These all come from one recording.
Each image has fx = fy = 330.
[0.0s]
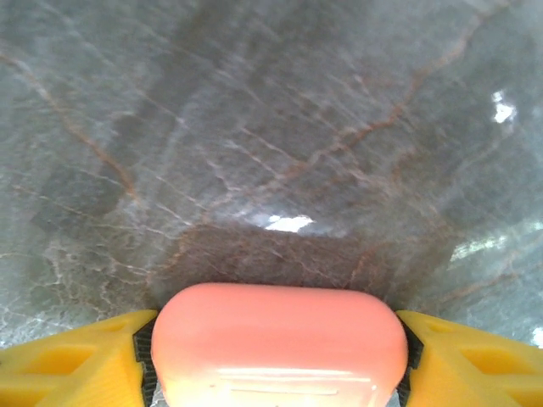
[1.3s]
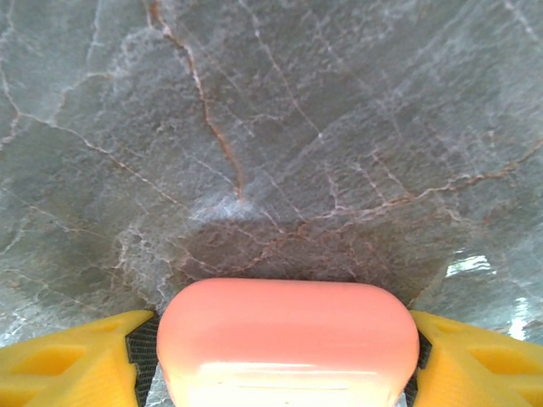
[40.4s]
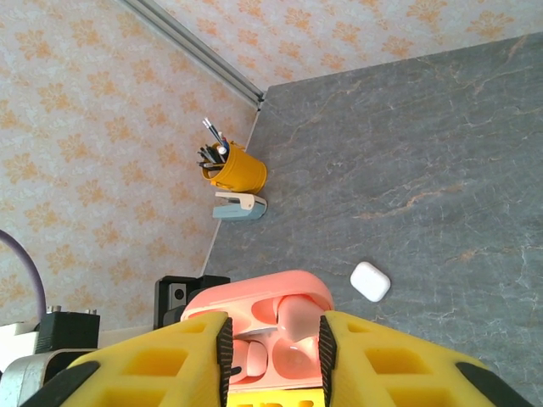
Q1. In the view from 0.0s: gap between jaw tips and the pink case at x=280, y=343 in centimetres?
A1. 2.5 cm

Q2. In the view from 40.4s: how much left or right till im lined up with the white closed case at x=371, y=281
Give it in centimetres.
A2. right 14.3 cm

